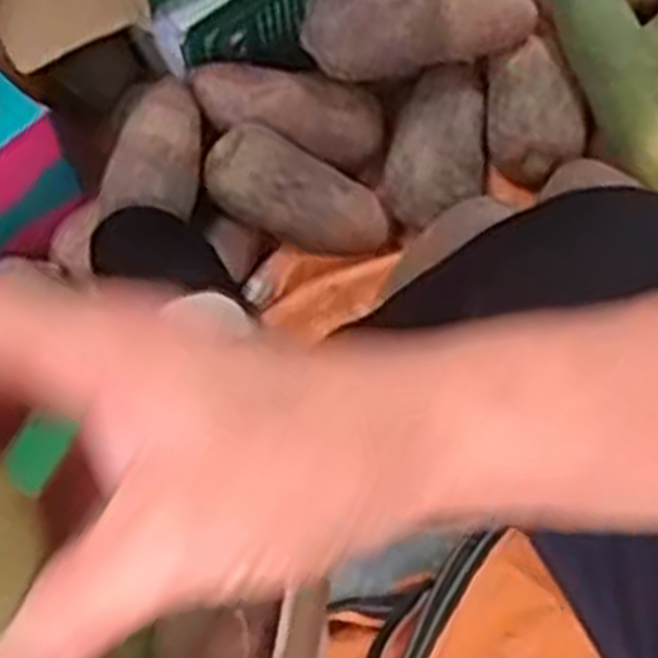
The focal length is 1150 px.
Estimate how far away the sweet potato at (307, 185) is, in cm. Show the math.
Opposite edges: (211, 146), (380, 250)
Real size ≈ 13.9 cm
Apparent size = √((380 − 211)² + (250 − 146)²) = 198 px
Depth = focal length × real size ÷ apparent size = 1150 × 13.9 ÷ 198 = 80.7 cm
